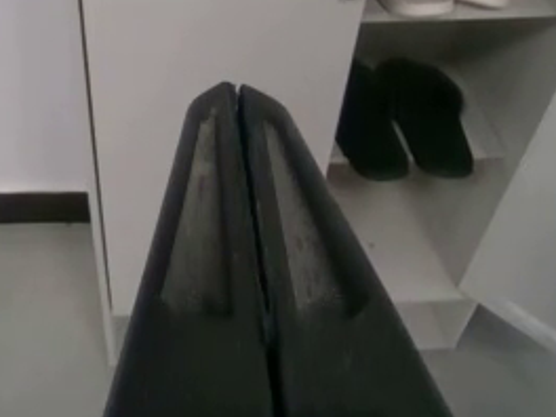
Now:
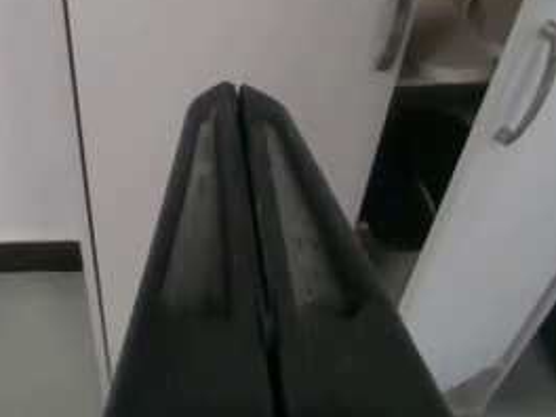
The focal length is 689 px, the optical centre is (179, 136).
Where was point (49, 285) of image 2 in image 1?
[57, 237]
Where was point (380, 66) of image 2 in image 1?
out of view
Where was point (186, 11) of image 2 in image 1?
out of view
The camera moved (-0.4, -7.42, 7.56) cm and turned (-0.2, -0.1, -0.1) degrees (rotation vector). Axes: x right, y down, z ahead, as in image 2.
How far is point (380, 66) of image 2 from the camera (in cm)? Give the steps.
Same point in image 1: out of view, so can't triangulate
Depth by eye ~ 55.1 cm
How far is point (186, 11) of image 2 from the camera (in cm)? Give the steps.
Same point in image 1: out of view, so can't triangulate
Depth by eye ~ 50.6 cm
